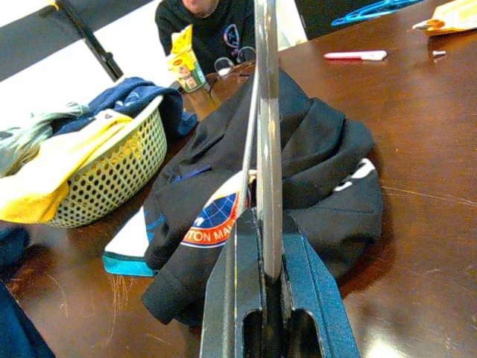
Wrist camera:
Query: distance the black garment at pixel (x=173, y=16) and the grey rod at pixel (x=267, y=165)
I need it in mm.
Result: 1101
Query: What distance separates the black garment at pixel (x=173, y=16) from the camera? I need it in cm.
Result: 100.8
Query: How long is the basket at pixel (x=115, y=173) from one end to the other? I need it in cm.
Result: 19.3
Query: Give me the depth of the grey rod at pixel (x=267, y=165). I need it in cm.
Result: 7.0
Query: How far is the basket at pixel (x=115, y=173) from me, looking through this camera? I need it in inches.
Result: 15.1
